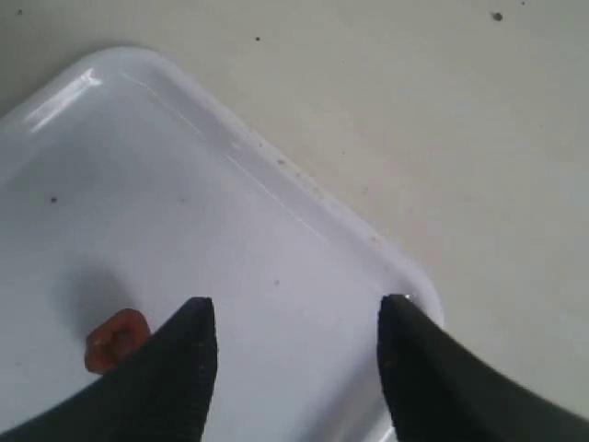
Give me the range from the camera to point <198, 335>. 0.099 metres
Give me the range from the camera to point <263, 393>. 0.167 metres
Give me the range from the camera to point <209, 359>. 0.110 metres
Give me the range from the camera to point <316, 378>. 0.170 metres
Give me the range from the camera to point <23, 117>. 0.198 metres
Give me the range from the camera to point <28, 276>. 0.180 metres
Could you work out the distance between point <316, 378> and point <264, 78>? 0.134 metres
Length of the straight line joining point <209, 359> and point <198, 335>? 0.014 metres
